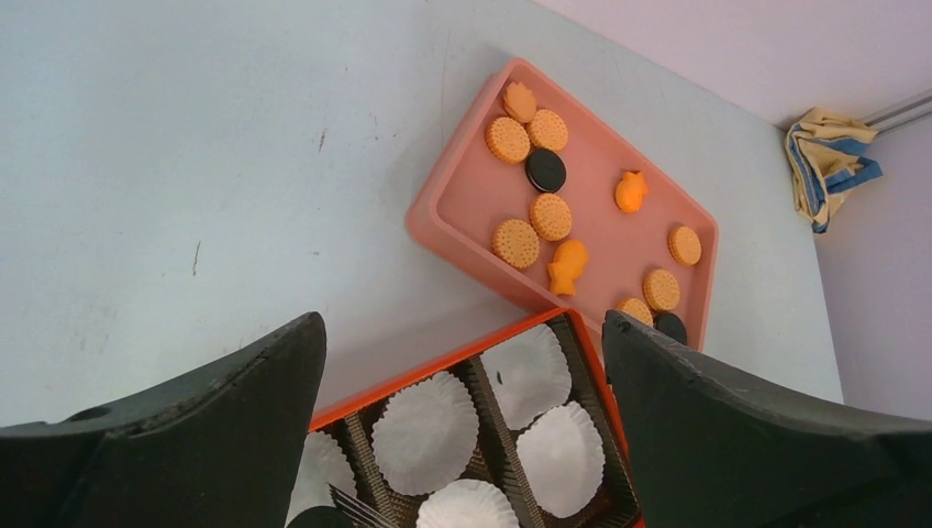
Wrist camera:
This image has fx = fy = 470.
Q1. Do you know how wide the cookie seen at (x=516, y=242) is? Report lengths in metres.
A1. Probably around 0.049 meters.

Q2. Camera distance of the pink tray? Report lengths in metres.
A2. Its depth is about 0.447 meters.

Q3. I'd like the distance from the camera to the white paper cup seen at (x=561, y=455). Report lengths in metres.
A3. It's about 0.433 meters away.

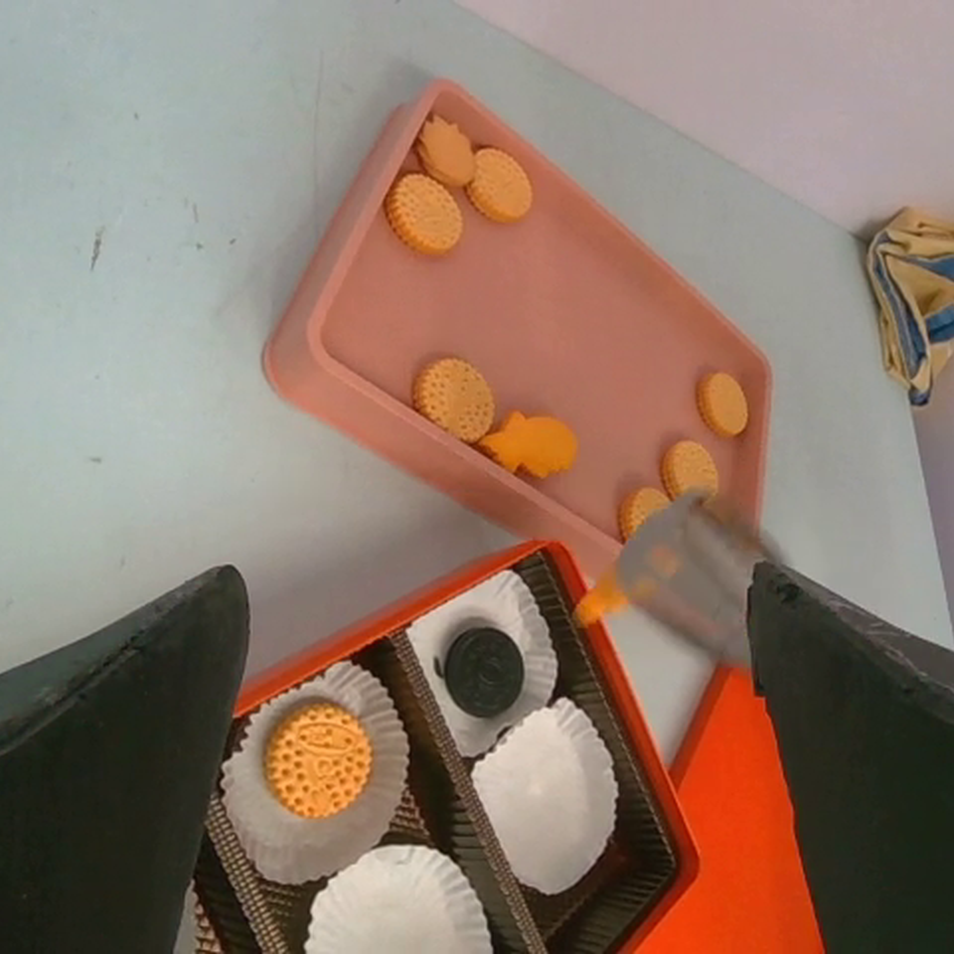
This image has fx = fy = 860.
Q4. Do you know how wide the orange cookie seen at (x=422, y=209) is? Report lengths in metres.
A4. Probably around 0.047 meters.

Q5. Camera distance of the pale pink shallow tray? Report lengths in metres.
A5. Its depth is about 0.550 meters.

Q6. I'd like the distance from the camera to the white paper cup seen at (x=299, y=849). Report lengths in metres.
A6. It's about 0.366 meters away.

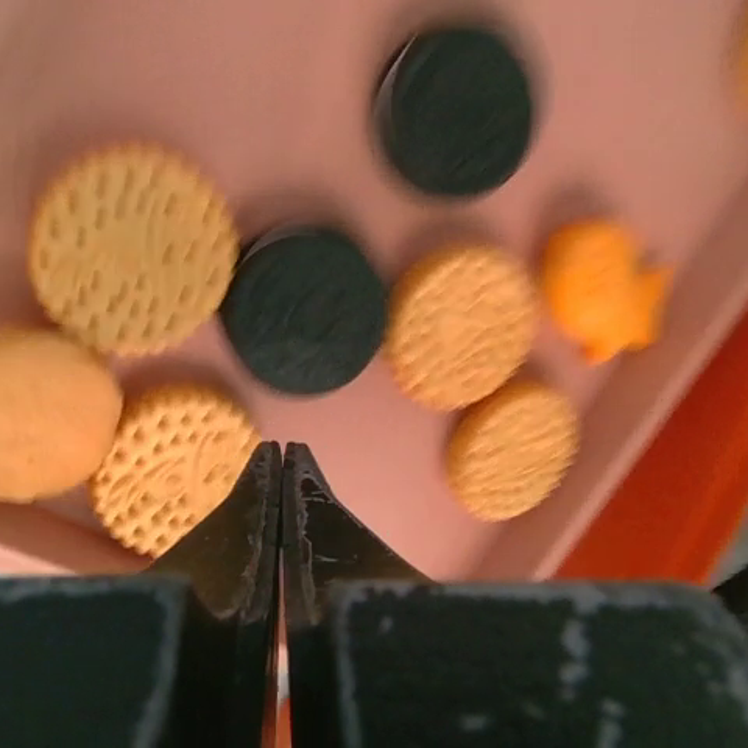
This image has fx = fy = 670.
Q7. Camera distance of the pink tray? Report lengths in metres.
A7. Its depth is about 0.171 meters.

Q8. I'd like the distance from the camera to the cookie seen at (x=133, y=232). Report lengths in metres.
A8. It's about 0.160 meters away.

